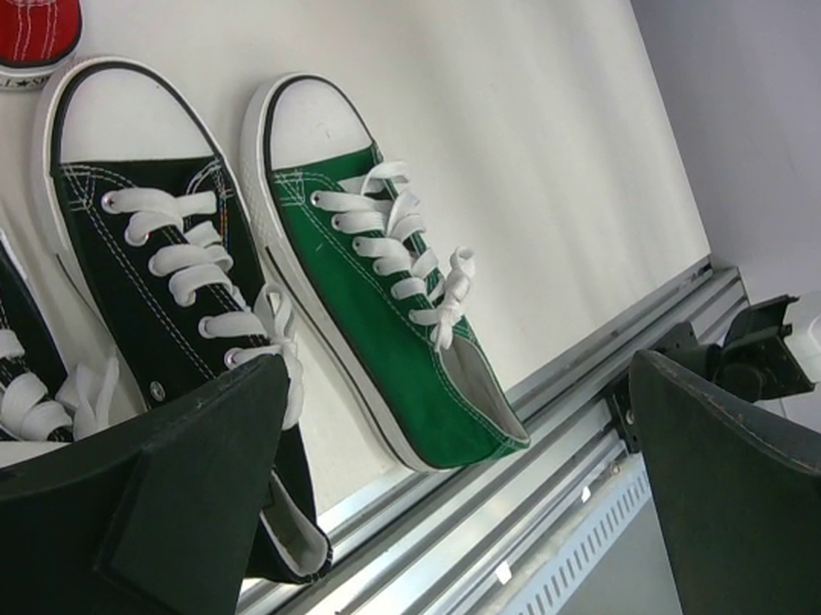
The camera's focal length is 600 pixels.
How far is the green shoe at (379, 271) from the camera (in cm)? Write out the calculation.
Real span: about 25.1 cm
Edges: (261, 87), (498, 457)
Apparent span = sqrt((498 - 261)^2 + (457 - 87)^2) = 439 px
Depth = focal length * real span / apparent span = 600 * 25.1 / 439 = 34.3 cm
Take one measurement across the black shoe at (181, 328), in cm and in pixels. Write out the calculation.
Real span: about 7.6 cm
Edges: (127, 361), (265, 279)
Apparent span = sqrt((265 - 127)^2 + (361 - 279)^2) = 161 px
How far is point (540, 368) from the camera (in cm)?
49.7
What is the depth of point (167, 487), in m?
0.090
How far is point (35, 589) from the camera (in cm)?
6.4
